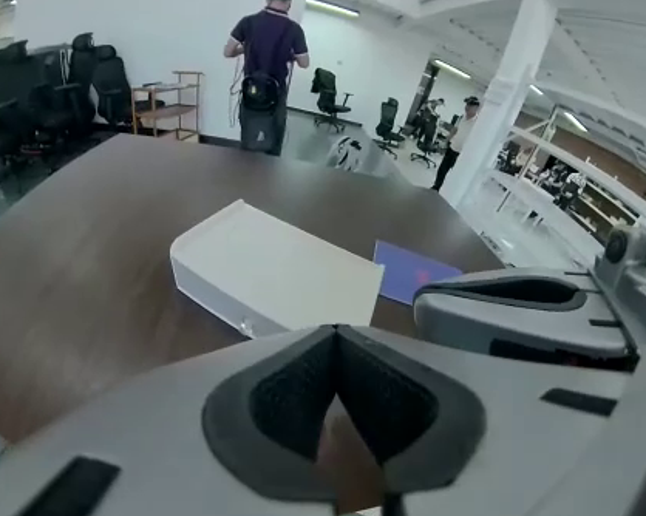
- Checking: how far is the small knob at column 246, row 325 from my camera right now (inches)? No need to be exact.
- Roughly 10 in from the viewpoint.
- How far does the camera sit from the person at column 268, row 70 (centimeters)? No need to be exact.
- Roughly 120 cm.
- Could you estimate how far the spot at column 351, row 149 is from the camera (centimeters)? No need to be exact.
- It's roughly 244 cm from the lens.
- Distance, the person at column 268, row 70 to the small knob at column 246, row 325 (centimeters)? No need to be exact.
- That's roughly 162 cm.
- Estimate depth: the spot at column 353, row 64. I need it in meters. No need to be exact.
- Depth: 3.82 m.
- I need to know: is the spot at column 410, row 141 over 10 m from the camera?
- no
